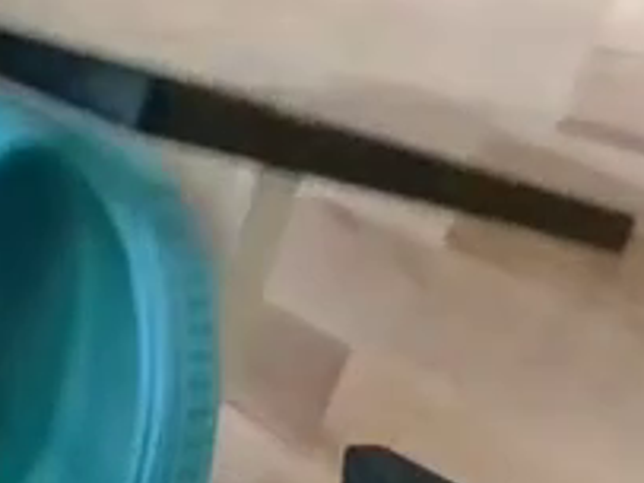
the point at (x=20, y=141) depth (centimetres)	19.2
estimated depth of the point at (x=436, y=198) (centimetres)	25.1
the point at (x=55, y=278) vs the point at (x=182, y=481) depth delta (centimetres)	2.9
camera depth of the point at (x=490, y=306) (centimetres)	34.0
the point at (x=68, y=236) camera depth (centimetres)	20.3
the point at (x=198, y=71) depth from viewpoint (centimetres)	44.5
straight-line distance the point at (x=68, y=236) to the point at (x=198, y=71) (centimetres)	25.3
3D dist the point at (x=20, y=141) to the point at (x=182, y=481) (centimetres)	7.1
